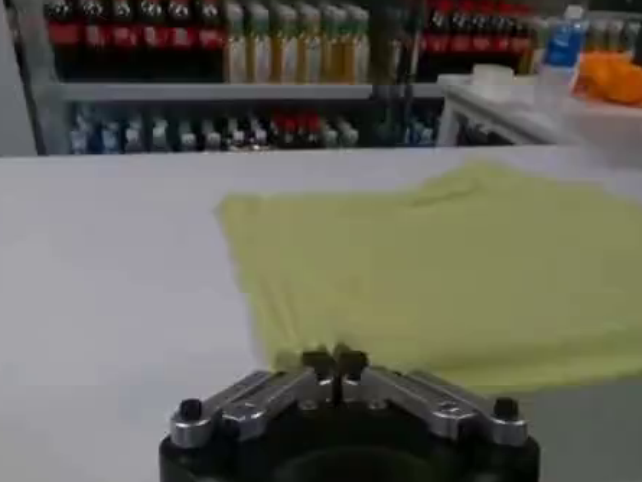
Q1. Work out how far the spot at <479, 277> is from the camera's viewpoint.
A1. Around 448 millimetres.

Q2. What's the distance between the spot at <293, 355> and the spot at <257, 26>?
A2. Around 1181 millimetres.

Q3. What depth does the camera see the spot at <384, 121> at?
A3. Around 1424 millimetres.

